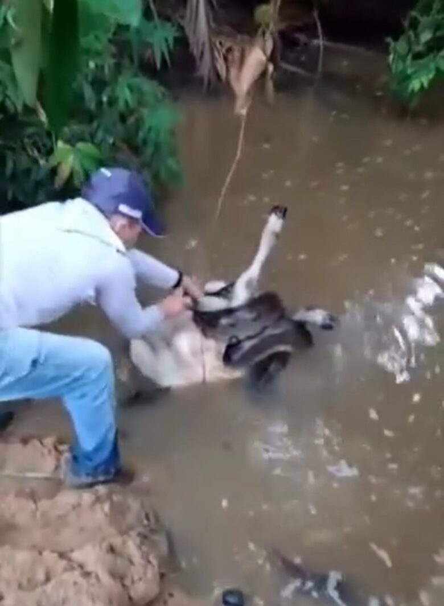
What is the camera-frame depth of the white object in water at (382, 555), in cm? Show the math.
Edges: (370, 542), (392, 567)
Actual size parallel to the image plane ≈ 7.7 cm
Size in pixels = √((392 - 370)² + (567 - 542)²) = 33 px
Focal length ≈ 1030 px
Distance = focal length × actual size / size in pixels = 1030 × 7.7 / 33 = 240.3 cm
